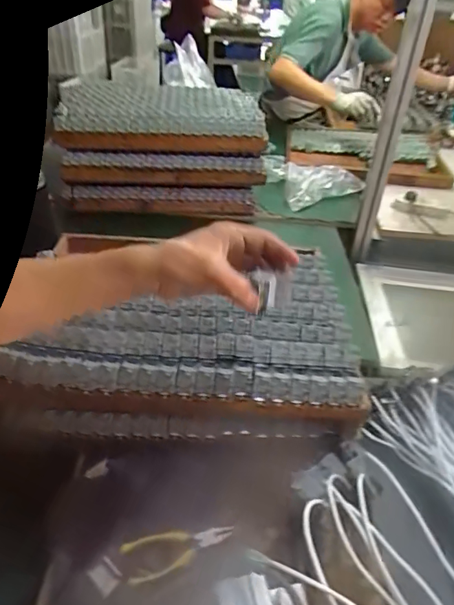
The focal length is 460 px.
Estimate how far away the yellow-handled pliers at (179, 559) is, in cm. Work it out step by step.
Edge pixels: (120, 555), (233, 527)
Physical size across the view ≈ 13.7 cm
Size in the image = √((233 - 120)² + (555 - 527)²) = 116 px
Depth = focal length · physical size / size in the image = 460 · 13.7 / 116 = 54.3 cm
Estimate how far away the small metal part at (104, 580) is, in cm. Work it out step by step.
Edge pixels: (95, 564), (115, 589)
Physical size across the view ≈ 3.4 cm
Size in the image = √((115 - 95)² + (589 - 564)²) = 32 px
Depth = focal length · physical size / size in the image = 460 · 3.4 / 32 = 48.9 cm
